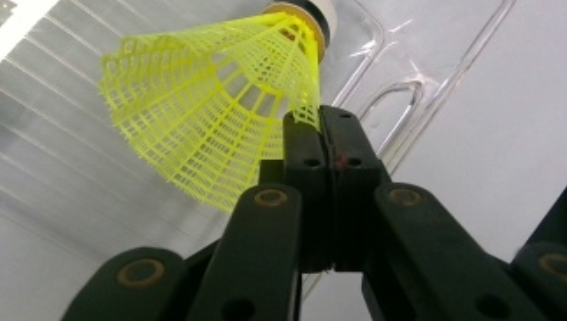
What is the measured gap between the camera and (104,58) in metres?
0.14

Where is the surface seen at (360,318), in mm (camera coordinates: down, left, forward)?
(78, -38, 186)

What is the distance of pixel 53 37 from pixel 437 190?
0.584 feet

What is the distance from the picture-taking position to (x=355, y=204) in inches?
3.41

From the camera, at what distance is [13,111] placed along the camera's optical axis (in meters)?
0.14

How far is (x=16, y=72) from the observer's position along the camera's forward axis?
143 mm

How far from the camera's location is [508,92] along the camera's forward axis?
18.8cm

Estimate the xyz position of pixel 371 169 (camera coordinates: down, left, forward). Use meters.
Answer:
(0.002, -0.020, 0.087)

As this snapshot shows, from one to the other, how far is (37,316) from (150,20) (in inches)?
4.98

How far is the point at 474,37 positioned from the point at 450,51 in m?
0.01

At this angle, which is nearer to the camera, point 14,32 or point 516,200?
point 14,32

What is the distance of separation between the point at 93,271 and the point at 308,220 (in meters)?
0.11

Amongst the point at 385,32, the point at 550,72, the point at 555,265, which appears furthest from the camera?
the point at 550,72

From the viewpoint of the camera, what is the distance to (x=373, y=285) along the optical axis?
0.08 meters

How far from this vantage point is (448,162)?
0.608 feet

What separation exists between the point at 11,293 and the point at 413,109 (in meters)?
0.19

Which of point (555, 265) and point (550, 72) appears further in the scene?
point (550, 72)

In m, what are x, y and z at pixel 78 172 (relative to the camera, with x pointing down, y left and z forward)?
(0.005, 0.080, 0.151)

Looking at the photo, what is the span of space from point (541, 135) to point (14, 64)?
0.24m

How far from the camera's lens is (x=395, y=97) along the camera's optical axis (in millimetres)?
175

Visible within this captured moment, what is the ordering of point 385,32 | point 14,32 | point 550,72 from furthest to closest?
1. point 550,72
2. point 385,32
3. point 14,32

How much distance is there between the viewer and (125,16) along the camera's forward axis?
0.484ft

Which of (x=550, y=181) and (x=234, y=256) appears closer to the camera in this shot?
(x=234, y=256)
